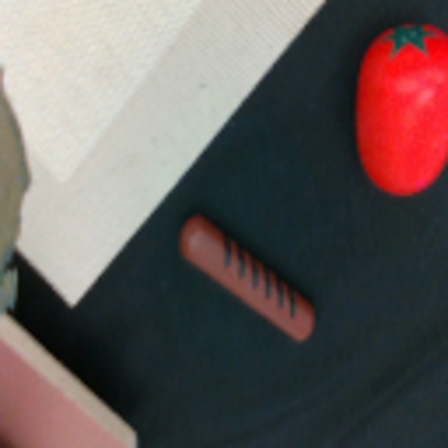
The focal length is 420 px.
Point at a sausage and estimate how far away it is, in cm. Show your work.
Pixel: (250, 278)
Edges: (182, 228), (313, 327)
Span in the image = sqrt((313 - 182)^2 + (327 - 228)^2) = 164 px
Actual span: about 11.4 cm
Distance = focal length * actual span / span in the image = 420 * 11.4 / 164 = 29.2 cm
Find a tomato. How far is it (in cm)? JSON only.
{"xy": [404, 110], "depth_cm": 24.8}
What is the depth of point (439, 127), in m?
0.253
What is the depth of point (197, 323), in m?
0.307
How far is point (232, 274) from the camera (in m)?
0.284
